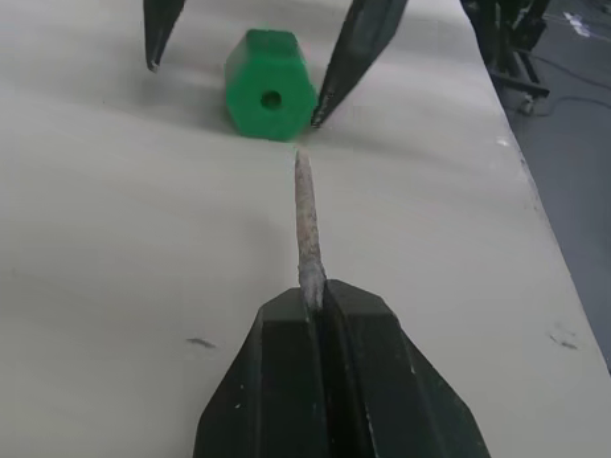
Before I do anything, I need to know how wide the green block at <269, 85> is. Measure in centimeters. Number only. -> 3
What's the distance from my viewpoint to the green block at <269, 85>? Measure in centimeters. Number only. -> 17
